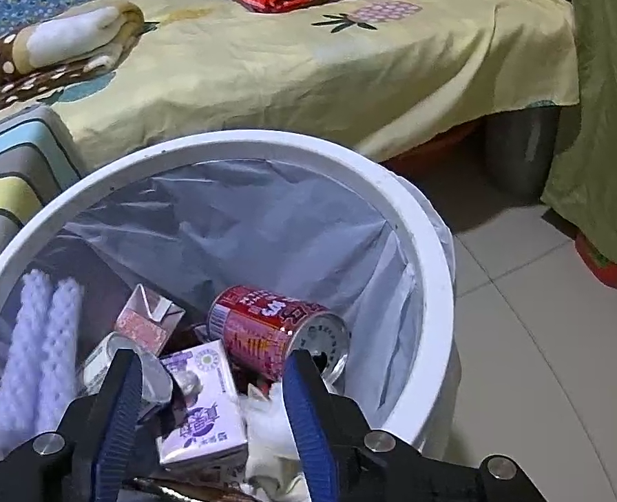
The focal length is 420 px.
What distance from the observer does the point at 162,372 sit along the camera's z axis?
0.709ft

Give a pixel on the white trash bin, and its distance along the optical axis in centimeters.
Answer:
(425,242), 17.7 centimeters

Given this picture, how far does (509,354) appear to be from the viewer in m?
0.677

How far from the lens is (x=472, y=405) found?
62.7cm

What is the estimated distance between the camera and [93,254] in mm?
252

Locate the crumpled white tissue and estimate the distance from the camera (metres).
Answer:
(274,425), 0.195 metres

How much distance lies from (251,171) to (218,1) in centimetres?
74.9

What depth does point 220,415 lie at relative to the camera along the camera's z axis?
0.214 m

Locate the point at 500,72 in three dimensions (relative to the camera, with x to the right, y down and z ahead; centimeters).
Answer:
(32.9, -28.1, 60.0)

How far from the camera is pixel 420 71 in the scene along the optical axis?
22.14 inches

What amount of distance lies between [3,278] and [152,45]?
600 millimetres

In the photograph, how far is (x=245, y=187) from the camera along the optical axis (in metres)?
0.267

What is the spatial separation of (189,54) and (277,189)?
443 millimetres

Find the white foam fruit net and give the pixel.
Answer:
[36, 352]

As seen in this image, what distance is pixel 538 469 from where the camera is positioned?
0.538 meters

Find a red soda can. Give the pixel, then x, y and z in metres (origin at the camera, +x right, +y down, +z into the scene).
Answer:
(274,328), at (-0.018, 0.041, 0.224)

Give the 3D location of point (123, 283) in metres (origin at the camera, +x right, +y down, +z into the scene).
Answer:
(-0.128, 0.023, 0.275)

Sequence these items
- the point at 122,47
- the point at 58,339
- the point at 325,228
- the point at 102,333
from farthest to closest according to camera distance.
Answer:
the point at 122,47, the point at 102,333, the point at 325,228, the point at 58,339

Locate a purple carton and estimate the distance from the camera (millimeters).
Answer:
[205,411], 216 millimeters

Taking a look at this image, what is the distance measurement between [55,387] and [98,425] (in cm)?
11.7

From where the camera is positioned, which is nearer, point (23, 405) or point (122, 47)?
point (23, 405)

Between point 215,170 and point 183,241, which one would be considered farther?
point 183,241
